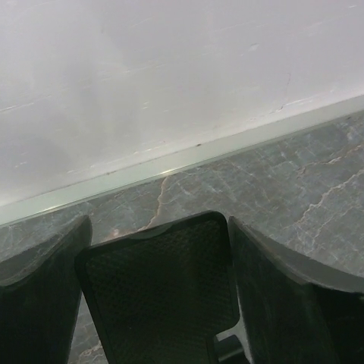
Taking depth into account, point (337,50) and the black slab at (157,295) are 30.2 cm apart.
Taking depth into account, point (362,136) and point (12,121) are 34.6 cm apart.
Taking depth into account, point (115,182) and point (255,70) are 17.8 cm apart.
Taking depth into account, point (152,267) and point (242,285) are 3.8 cm apart.
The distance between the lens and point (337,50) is 30.4 cm.
